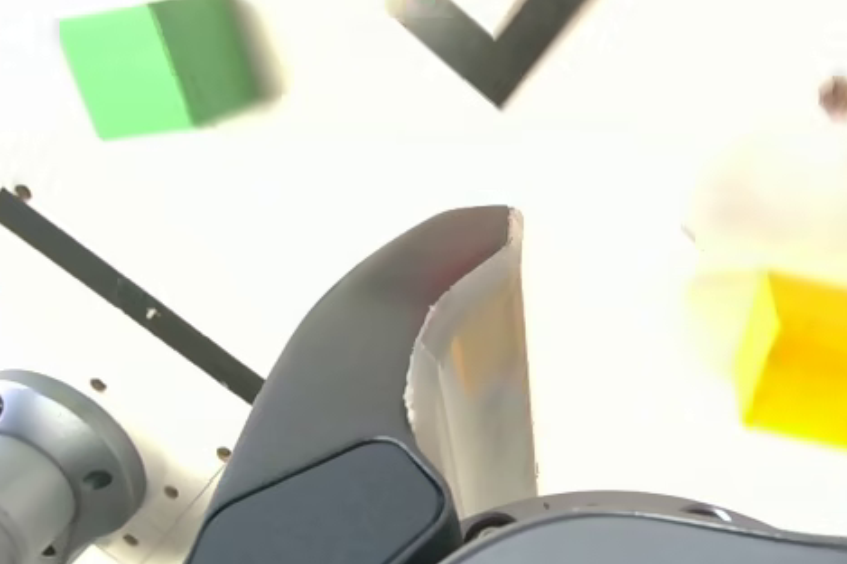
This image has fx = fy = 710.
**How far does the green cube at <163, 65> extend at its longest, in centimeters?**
Approximately 5.5 centimeters

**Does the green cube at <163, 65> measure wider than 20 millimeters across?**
Yep

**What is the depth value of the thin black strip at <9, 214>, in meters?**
Approximately 0.309 meters

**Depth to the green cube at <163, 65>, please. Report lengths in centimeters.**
Approximately 21.6 centimeters

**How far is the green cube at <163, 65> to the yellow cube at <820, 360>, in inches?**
Approximately 8.8 inches

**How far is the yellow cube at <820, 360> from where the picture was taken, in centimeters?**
Approximately 21.8 centimeters

